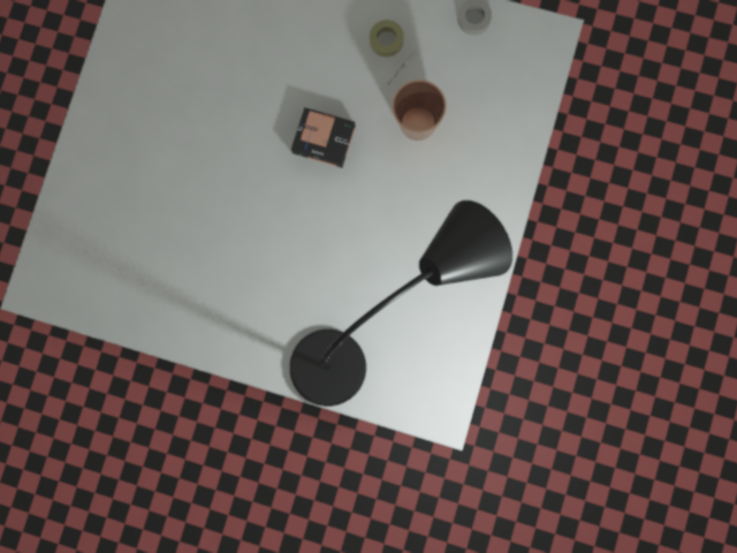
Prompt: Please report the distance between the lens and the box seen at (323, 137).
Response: about 4.7 feet

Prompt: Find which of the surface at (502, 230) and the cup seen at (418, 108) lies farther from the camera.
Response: the cup seen at (418, 108)

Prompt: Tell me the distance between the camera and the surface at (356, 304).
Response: about 4.7 feet

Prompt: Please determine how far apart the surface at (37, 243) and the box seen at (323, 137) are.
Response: about 1.6 feet

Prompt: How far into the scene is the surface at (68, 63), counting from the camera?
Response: about 7.5 feet

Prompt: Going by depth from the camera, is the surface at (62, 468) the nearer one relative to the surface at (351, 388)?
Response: no

